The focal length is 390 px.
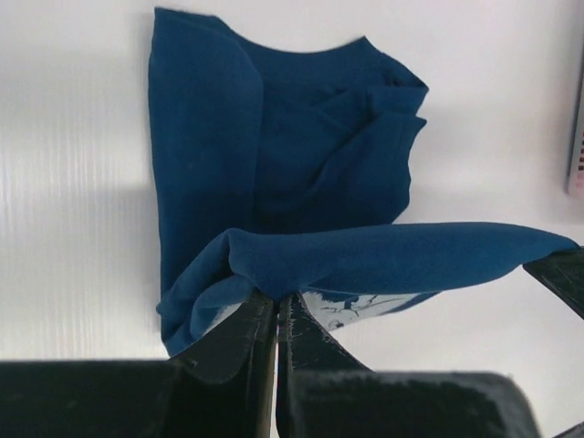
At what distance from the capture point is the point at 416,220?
390 millimetres

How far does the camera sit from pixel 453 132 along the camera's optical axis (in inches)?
15.57

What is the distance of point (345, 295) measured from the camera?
167 mm

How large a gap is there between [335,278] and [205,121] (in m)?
0.172

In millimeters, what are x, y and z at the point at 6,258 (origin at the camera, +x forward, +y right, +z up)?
(243, -176, -24)

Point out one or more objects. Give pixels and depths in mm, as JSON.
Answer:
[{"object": "raised hem", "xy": [364, 260], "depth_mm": 151}]

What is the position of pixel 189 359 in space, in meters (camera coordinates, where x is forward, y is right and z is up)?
(0.076, -0.020, -0.027)

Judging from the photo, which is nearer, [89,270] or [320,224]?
[89,270]

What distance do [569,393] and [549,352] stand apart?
0.111 m

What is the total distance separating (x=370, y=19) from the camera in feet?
1.095

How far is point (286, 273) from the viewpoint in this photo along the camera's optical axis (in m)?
0.129

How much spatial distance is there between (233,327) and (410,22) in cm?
35.0

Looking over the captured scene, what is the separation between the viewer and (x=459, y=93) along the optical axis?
1.287 ft

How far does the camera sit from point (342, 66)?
0.326 m

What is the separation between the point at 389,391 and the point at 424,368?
44.6 cm

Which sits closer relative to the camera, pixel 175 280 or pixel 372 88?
pixel 175 280

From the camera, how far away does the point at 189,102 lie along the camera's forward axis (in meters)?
0.266

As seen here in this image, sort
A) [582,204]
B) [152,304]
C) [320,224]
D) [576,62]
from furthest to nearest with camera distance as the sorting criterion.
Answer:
[582,204]
[576,62]
[320,224]
[152,304]
